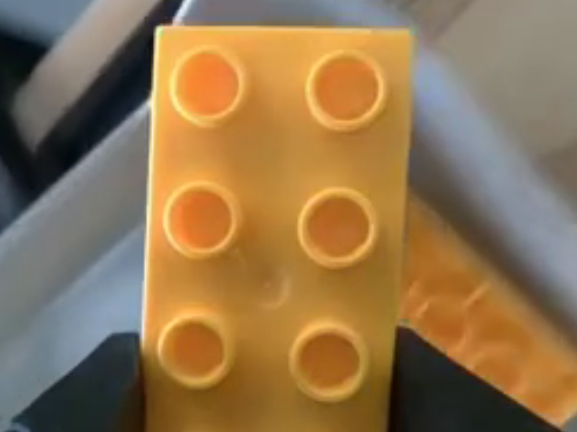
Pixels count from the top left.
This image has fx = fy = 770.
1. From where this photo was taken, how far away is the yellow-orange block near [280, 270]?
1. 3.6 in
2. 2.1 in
1.
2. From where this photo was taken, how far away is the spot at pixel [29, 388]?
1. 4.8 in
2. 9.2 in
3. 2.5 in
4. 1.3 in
2.
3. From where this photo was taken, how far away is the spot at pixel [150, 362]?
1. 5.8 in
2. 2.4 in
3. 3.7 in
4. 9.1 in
3.
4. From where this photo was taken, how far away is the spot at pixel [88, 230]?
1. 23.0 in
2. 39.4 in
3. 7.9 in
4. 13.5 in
3.
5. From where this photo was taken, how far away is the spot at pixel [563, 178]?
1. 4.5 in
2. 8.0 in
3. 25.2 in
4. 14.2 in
2.
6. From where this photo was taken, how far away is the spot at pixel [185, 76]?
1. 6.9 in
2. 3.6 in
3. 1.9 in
2.
